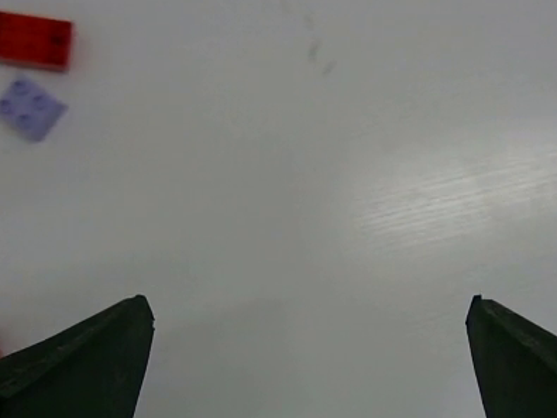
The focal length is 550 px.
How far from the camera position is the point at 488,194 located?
1.311 ft

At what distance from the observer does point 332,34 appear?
40.9 cm

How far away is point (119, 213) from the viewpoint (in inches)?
15.87

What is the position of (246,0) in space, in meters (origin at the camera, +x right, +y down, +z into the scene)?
(-0.023, -0.150, 0.411)

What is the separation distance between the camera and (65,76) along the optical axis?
40.9cm

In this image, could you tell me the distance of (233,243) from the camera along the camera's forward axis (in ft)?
1.313

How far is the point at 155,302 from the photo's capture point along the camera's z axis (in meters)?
0.399

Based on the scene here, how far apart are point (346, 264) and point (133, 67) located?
0.679 ft

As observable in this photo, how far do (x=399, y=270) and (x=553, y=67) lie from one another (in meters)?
0.194

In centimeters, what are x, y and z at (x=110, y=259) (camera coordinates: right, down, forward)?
(-11.8, 3.6, 40.1)

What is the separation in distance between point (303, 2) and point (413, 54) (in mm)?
89

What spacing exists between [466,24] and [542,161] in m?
0.117

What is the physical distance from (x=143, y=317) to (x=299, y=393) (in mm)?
268

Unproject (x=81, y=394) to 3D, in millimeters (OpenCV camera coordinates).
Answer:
(-39, 37, 112)

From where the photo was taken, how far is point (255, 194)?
402 millimetres

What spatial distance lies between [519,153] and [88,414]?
1.218 feet

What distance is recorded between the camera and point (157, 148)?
1.330 feet

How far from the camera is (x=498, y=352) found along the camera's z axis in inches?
4.57
